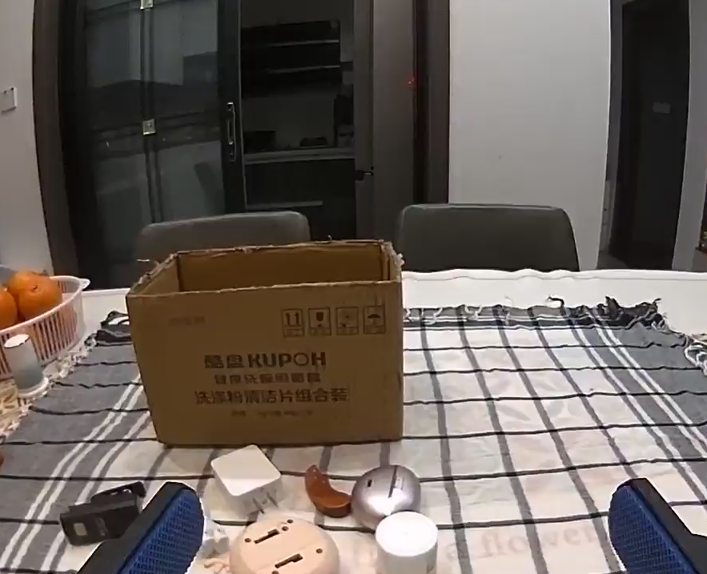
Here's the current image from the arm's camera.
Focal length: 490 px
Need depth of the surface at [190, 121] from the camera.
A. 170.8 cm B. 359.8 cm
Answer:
A
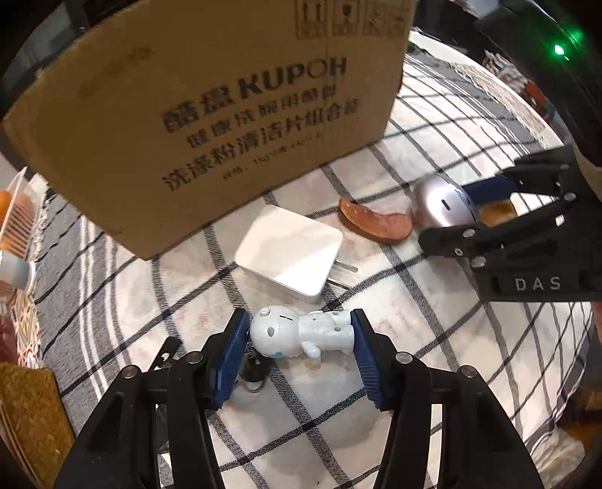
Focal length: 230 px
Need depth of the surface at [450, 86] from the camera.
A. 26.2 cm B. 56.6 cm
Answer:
A
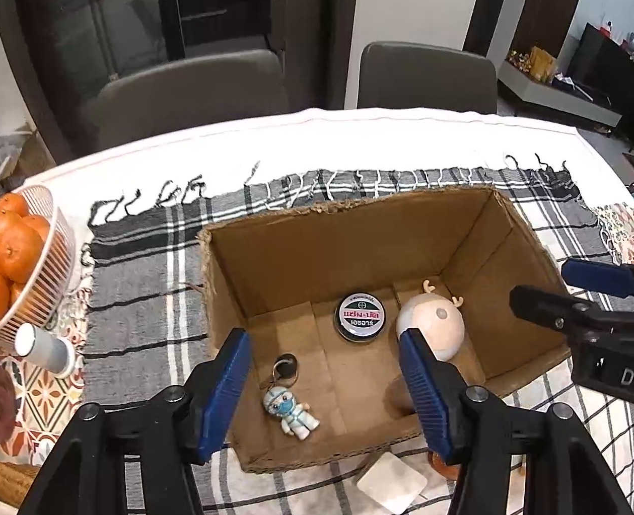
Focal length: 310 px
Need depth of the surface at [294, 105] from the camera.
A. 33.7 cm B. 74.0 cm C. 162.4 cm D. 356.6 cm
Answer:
C
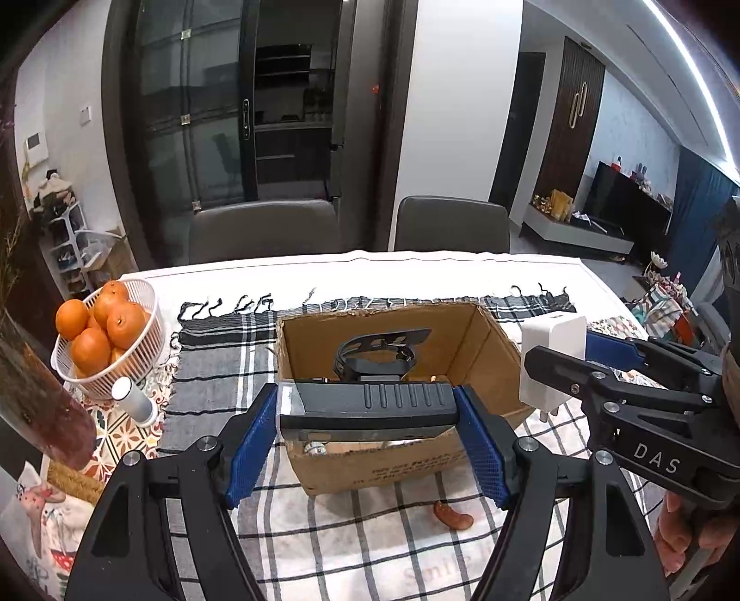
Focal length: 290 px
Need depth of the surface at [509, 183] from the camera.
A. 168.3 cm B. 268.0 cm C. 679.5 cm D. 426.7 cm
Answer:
B
